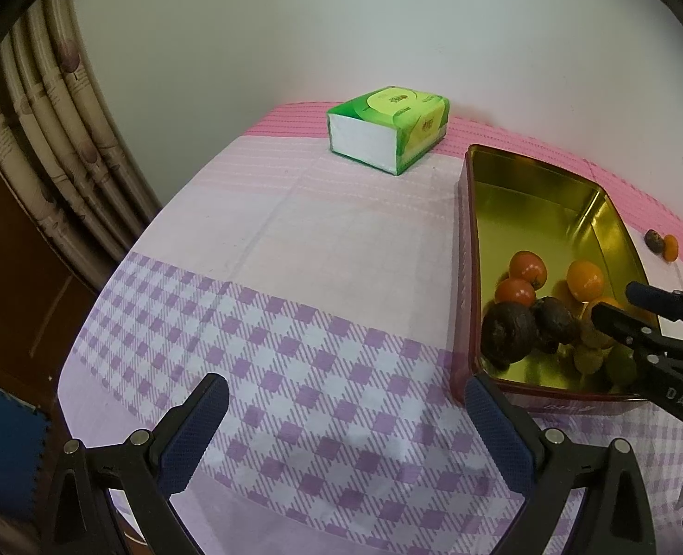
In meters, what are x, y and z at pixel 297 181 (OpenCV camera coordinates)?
(-0.048, -0.106, 0.302)

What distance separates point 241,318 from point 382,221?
0.146 meters

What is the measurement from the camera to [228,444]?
5.99 inches

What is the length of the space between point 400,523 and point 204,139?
2.633 ft

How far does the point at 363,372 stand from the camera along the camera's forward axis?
6.92 inches

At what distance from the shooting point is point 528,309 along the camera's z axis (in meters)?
0.151

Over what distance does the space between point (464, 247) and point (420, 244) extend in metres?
0.043

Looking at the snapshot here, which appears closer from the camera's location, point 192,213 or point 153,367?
point 153,367

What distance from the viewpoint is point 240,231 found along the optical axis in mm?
263

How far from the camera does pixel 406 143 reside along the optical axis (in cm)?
26.8

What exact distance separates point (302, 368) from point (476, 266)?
0.127 meters

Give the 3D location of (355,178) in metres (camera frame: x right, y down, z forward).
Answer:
(0.014, -0.106, 0.296)

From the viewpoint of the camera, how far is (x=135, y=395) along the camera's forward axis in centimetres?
17.4

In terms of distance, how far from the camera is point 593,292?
0.161 metres

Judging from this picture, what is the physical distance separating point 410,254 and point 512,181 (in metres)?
0.158

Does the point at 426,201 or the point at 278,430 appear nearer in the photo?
the point at 278,430

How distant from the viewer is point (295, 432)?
6.14 inches

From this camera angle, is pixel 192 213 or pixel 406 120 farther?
pixel 192 213

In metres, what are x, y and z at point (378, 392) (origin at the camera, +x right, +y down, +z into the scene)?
(0.023, 0.071, 0.167)

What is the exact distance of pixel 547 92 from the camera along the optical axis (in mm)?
287

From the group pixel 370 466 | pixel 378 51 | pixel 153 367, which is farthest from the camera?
pixel 378 51

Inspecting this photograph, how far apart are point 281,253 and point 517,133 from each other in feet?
1.379

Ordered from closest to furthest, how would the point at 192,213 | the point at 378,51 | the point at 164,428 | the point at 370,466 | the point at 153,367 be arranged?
the point at 164,428
the point at 370,466
the point at 153,367
the point at 192,213
the point at 378,51
